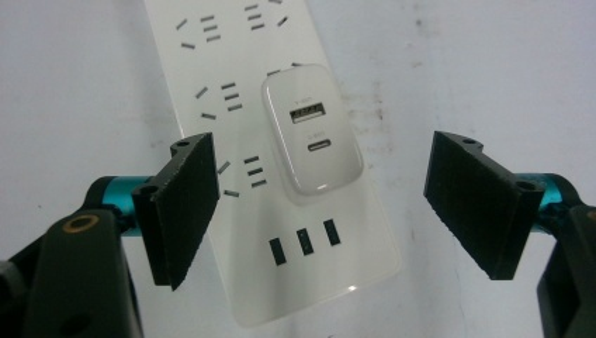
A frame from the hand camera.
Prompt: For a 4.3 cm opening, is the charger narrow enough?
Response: Yes.

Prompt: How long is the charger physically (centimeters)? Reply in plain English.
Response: It comes to about 4.7 cm.

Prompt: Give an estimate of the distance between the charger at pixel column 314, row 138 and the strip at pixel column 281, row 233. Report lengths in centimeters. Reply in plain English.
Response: roughly 5.9 cm

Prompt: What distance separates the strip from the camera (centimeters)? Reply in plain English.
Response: Its depth is about 14.9 cm.

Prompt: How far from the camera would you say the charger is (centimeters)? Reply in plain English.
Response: 10.9 cm, roughly.

